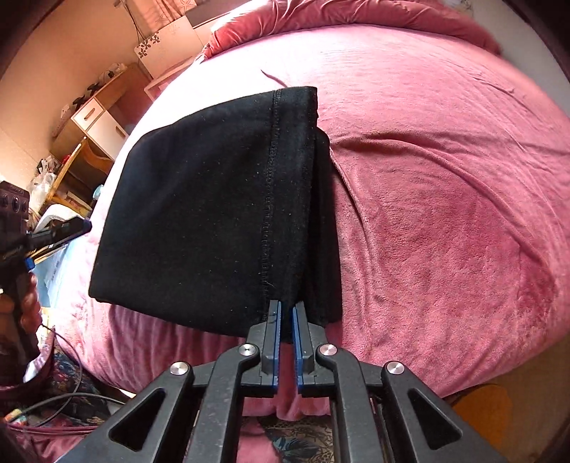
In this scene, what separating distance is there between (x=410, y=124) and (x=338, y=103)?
0.104m

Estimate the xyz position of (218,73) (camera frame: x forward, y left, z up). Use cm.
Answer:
(49.1, 19.8, 53.8)

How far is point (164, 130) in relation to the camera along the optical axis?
0.624 feet

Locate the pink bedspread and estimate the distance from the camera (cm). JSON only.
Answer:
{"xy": [445, 214], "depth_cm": 16.1}

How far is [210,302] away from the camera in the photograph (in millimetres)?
140

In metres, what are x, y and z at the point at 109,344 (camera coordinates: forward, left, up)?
(0.209, 0.241, -0.135)

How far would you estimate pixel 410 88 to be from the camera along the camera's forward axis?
0.778 ft

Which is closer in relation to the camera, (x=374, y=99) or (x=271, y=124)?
(x=271, y=124)

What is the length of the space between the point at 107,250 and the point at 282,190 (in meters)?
0.201

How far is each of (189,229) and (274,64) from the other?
1.596ft

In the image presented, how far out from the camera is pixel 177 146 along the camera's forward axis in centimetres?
18.0

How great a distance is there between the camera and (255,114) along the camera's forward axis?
159mm

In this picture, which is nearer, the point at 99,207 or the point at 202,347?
the point at 202,347

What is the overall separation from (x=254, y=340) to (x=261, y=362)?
1.3cm

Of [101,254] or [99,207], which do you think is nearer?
[101,254]

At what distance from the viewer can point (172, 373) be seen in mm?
61

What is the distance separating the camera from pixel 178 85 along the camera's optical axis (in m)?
0.603

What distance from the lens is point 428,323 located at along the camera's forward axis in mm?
134

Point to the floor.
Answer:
(537, 395)
